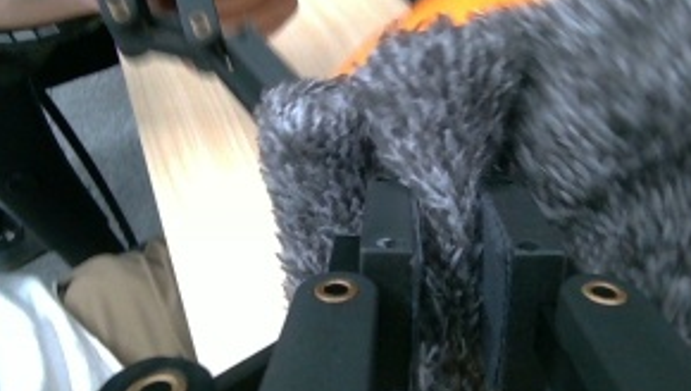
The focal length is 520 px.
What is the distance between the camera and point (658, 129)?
0.278 ft

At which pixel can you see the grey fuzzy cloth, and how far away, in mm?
(646, 122), 85 mm

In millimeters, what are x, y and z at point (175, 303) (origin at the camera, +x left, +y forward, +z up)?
(109, 349, -70)

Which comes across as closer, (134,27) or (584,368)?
(584,368)

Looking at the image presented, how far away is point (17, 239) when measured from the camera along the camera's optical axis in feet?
4.386

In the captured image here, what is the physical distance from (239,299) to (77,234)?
0.349 metres

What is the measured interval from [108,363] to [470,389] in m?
0.290

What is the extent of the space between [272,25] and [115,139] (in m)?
1.361

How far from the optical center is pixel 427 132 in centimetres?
8.4

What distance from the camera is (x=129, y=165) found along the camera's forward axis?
136.4 centimetres

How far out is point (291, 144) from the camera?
3.51 inches

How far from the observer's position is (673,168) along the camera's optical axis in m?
0.088

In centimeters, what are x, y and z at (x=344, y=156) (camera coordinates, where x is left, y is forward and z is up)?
(0.0, 8.8, 0.7)

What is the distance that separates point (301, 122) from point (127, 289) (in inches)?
12.36

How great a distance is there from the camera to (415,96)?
8.4cm

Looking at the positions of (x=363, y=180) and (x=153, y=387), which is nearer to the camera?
(x=153, y=387)

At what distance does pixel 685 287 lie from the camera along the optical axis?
93mm
